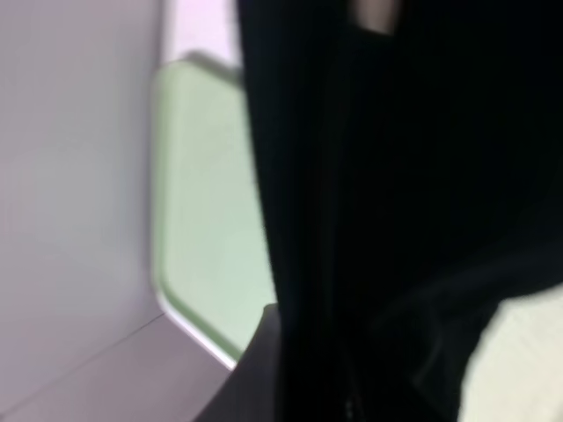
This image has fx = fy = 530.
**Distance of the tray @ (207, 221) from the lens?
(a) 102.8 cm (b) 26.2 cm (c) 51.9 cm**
c

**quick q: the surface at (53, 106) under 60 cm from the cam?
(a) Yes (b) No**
a

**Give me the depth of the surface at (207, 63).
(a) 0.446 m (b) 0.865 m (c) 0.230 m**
a

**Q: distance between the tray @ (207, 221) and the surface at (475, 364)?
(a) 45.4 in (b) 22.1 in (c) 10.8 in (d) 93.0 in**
c

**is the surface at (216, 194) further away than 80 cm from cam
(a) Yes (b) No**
b

